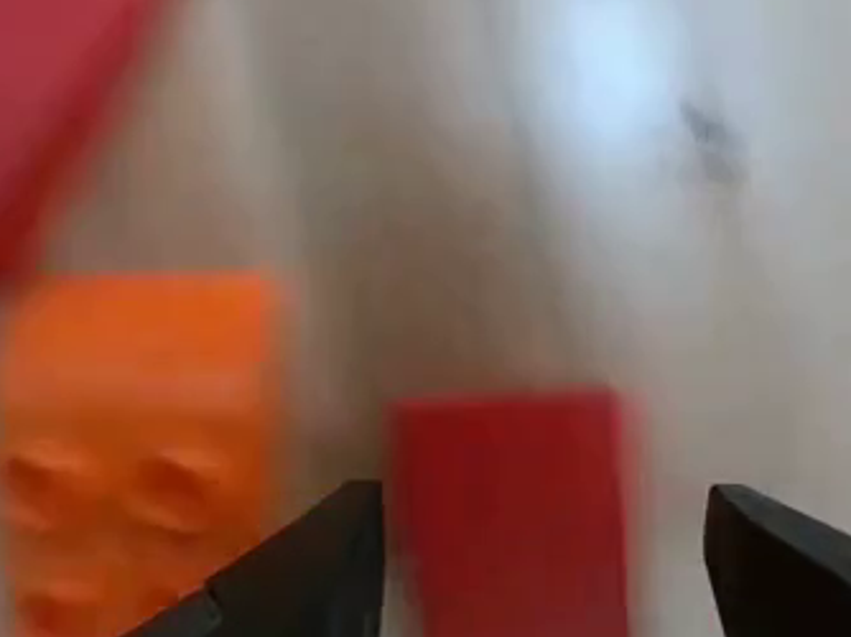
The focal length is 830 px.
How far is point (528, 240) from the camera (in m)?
0.11
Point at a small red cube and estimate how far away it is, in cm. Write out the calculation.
Pixel: (510, 533)
Endpoints: (400, 549), (628, 531)
Size in the image = sqrt((628 - 400)**2 + (549 - 531)**2) = 229 px
True size ~ 3.0 cm
Distance = focal length * true size / size in the image = 830 * 3.0 / 229 = 10.9 cm
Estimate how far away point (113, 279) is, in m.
0.11
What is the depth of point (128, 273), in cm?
11.4
